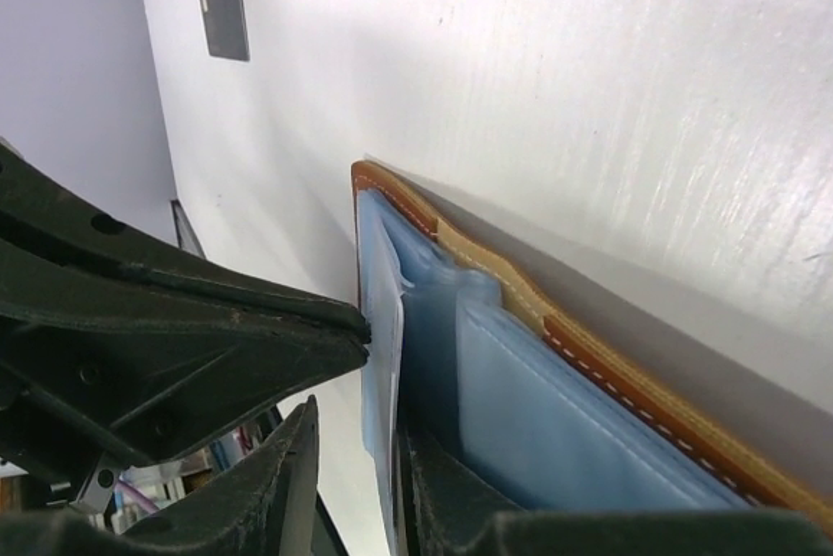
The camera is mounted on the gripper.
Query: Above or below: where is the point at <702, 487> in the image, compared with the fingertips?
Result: below
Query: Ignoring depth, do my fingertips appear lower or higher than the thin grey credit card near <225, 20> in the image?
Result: lower
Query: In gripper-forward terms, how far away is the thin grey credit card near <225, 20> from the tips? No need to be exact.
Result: 8 inches
